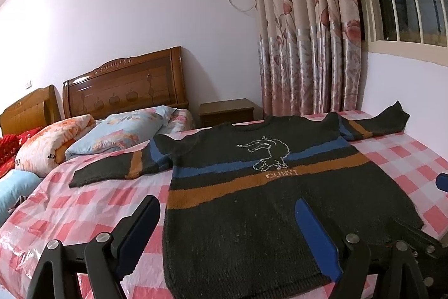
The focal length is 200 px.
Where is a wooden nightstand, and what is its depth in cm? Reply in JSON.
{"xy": [218, 113], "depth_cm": 166.1}
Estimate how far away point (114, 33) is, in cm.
157.1
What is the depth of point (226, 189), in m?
0.341
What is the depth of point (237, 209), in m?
0.290
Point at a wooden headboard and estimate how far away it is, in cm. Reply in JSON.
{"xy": [149, 80], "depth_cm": 173.4}
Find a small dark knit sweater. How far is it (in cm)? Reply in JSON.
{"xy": [235, 249], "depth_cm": 22.2}
